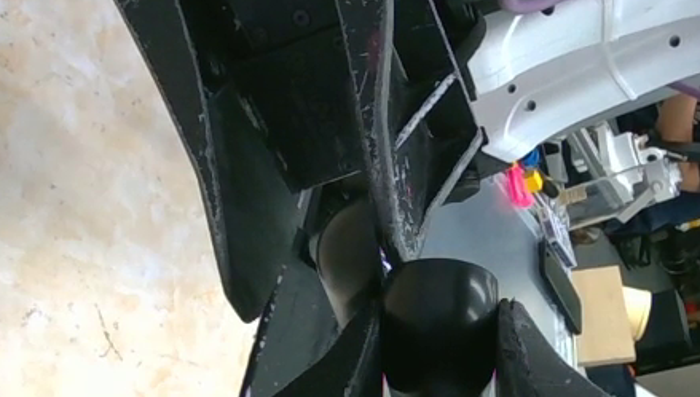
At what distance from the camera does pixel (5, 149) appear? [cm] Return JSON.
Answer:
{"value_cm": 36.2}
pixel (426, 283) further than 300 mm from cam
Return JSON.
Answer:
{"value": false}
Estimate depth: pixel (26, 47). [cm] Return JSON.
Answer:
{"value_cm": 39.3}
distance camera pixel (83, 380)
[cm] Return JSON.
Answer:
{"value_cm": 35.3}
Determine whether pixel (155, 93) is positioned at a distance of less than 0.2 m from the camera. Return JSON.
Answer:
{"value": false}
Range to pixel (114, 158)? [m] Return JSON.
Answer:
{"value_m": 0.416}
